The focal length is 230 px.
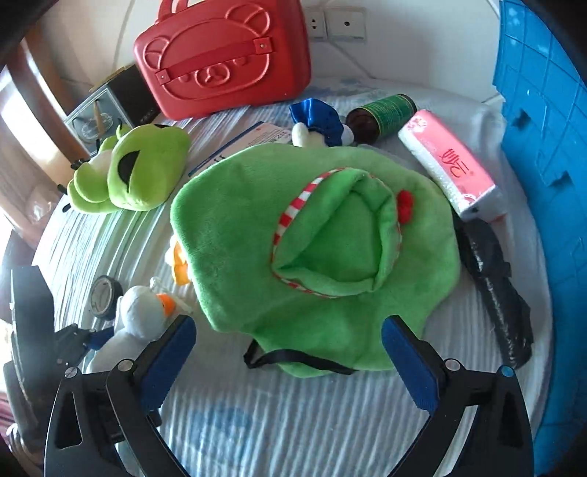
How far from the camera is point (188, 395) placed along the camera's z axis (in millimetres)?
154

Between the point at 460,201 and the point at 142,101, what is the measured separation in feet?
2.097

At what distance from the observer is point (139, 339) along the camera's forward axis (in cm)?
13.9

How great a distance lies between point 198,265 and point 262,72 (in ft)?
0.998

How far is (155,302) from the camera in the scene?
156mm

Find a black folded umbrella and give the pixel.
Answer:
(495,290)

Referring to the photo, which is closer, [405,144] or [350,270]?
[350,270]

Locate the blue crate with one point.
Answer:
(547, 184)

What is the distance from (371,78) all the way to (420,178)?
366mm

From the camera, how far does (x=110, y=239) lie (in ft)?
0.838

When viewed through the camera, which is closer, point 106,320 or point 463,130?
point 106,320

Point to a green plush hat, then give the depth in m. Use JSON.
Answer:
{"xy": [312, 250], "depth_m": 0.143}

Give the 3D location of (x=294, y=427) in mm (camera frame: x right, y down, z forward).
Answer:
(4, 135, 133)

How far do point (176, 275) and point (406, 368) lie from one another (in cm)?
18.8

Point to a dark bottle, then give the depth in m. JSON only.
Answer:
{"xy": [382, 116], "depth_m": 0.215}

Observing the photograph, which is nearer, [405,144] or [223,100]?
[405,144]

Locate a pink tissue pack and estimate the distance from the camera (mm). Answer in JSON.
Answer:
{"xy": [451, 165], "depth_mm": 144}

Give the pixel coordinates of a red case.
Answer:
(224,55)

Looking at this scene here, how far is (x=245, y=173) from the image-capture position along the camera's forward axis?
129 millimetres

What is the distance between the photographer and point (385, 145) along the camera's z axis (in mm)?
238

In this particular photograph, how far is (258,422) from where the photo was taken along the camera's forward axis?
138 millimetres

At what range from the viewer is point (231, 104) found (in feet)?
1.041

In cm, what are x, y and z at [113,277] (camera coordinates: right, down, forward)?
(-22.6, 3.5, 22.4)
